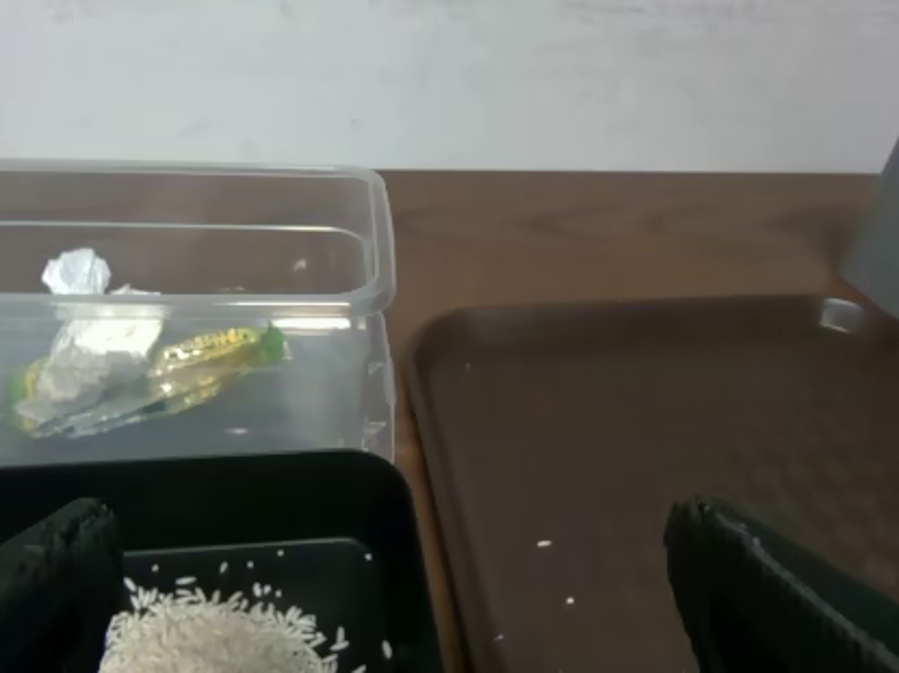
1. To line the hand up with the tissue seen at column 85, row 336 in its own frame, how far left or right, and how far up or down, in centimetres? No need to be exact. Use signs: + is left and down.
(+12, +7)
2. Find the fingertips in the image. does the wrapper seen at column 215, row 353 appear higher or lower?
higher
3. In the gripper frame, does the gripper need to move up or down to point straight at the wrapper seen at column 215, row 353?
down
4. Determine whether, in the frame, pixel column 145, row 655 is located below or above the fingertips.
below
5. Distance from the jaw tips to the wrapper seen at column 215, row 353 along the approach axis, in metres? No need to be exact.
0.17
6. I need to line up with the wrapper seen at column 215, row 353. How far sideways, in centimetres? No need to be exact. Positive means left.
+7
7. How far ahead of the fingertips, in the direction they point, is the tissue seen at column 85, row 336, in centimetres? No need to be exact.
17
